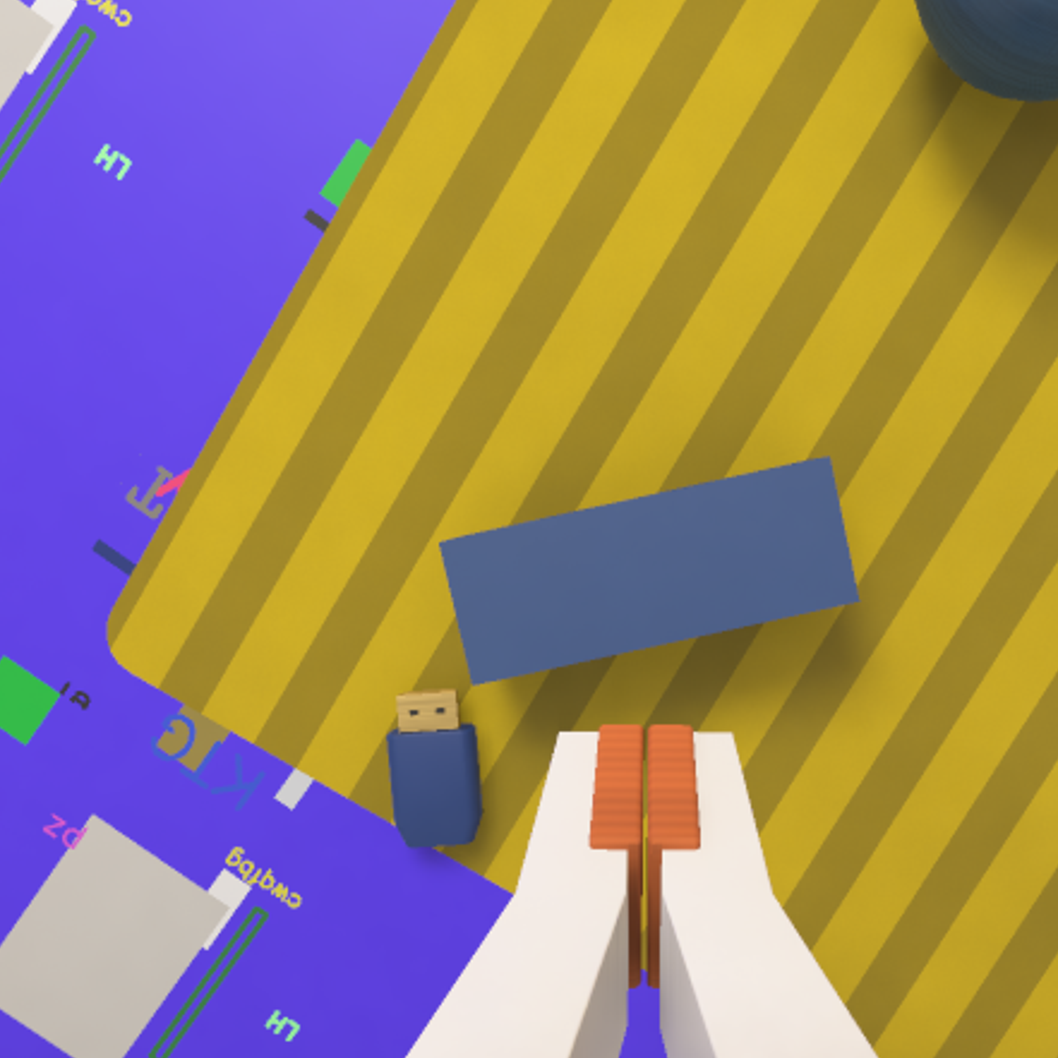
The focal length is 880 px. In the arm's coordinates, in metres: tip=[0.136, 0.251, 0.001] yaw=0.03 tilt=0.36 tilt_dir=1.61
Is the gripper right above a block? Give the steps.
Block: at (651, 569)
Going straight down, the gripper lands at: (648, 665)
Offset right in the image ≈ 0.000 m
Offset up in the image ≈ 0.026 m
Image right, in the arm's axes = (cos(yaw), sin(yaw)) = (cos(0.03), sin(0.03)) = (1.000, 0.030)
Image up, in the arm's axes = (-sin(yaw), cos(yaw)) = (-0.030, 1.000)
Move = offset right × image right + offset up × image up = 0.000 × (1.000, 0.030) + 0.026 × (-0.030, 1.000) = (-0.001, 0.026) m
Goal = tip + move = (0.136, 0.251) + (-0.001, 0.026) = (0.135, 0.277) m
Length of the move = √((-0.001)² + 0.026²) = 0.026 m
Lined up (within 0.02 m)? 0.026 ≥ 0.02, so no
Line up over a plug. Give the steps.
Plug: at (435, 771)
Going straight down, the gripper lands at: (648, 665)
Offset right in the image ≈ -0.050 m
Offset up in the image ≈ -0.024 m
Image right, in the arm's axes = (cos(yaw), sin(yaw)) = (cos(0.03), sin(0.03)) = (1.000, 0.030)
Image up, in the arm's axes = (-sin(yaw), cos(yaw)) = (-0.030, 1.000)
Move = offset right × image right + offset up × image up = -0.050 × (1.000, 0.030) + (-0.024) × (-0.030, 1.000) = (-0.049, -0.026) m
Goal = tip + move = (0.136, 0.251) + (-0.049, -0.026) = (0.087, 0.225) m
Length of the move = √((-0.049)² + (-0.026)²) = 0.055 m
Already lined up (within 0.02 m)? 0.055 ≥ 0.02, so no
